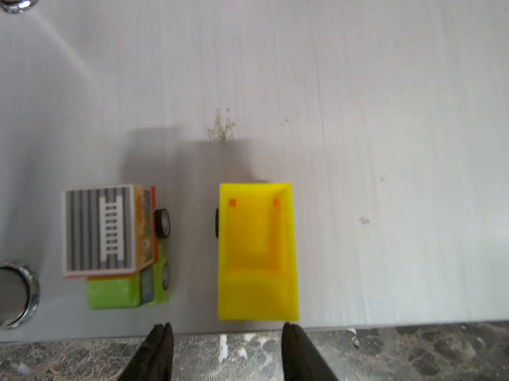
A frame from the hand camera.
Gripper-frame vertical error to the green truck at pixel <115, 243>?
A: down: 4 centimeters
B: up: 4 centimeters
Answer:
B
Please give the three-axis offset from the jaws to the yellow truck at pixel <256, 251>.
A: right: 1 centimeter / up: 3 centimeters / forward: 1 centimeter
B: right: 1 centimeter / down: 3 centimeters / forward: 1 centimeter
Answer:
A
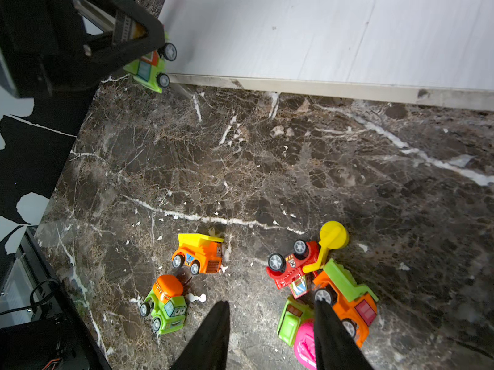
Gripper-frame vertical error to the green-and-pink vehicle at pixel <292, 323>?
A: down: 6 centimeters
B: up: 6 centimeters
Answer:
A
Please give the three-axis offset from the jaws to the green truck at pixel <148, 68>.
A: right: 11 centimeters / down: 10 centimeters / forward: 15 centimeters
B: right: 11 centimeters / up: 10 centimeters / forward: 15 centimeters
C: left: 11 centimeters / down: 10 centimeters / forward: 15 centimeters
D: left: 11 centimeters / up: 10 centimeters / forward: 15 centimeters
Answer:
D
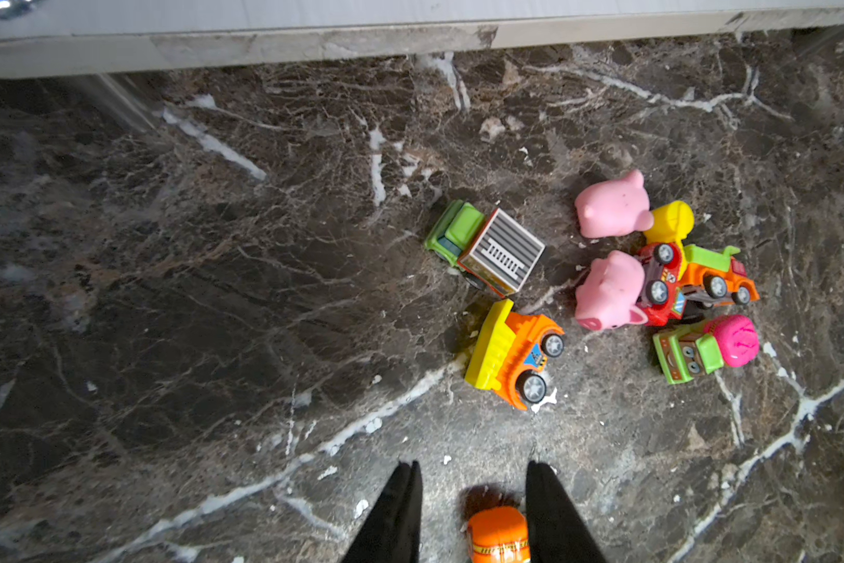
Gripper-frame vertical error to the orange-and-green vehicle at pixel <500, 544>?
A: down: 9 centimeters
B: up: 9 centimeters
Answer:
A
